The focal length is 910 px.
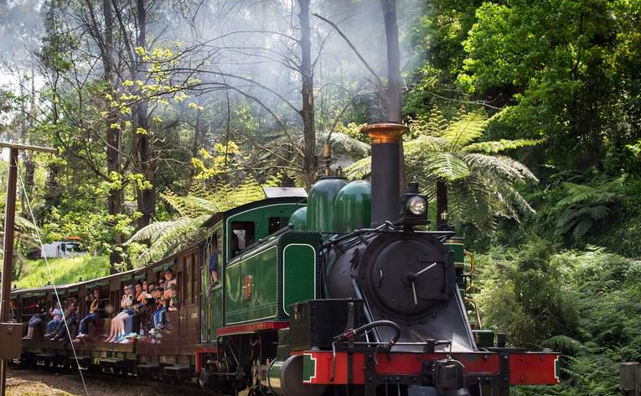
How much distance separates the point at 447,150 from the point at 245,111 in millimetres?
18124

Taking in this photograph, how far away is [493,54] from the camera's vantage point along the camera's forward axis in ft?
79.6

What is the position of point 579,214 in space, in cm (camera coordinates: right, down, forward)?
(646, 41, 2304)

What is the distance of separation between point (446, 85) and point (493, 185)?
14369 millimetres

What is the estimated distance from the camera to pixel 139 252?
77.1 feet

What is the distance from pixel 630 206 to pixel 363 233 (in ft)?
47.2

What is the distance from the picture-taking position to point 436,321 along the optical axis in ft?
32.6

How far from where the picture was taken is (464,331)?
9.82 metres

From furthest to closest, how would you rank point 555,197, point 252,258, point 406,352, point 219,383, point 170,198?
1. point 555,197
2. point 170,198
3. point 219,383
4. point 252,258
5. point 406,352

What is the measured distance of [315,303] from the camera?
358 inches

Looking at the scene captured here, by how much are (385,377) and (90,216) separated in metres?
18.1

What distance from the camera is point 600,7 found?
77.3ft

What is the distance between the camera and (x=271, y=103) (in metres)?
32.2

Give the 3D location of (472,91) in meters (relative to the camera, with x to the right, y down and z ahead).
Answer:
(4.02, -2.83, 24.20)

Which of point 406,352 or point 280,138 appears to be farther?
point 280,138

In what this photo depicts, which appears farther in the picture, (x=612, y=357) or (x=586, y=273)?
(x=586, y=273)

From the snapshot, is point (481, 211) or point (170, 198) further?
point (170, 198)

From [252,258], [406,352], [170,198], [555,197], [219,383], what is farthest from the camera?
[555,197]

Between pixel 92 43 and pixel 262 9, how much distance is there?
1151 cm

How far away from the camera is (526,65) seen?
23282mm

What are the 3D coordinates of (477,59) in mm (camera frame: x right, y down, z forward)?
(4199, -3706, 24572)

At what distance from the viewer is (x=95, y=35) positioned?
28669 millimetres

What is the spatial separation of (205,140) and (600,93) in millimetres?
19084
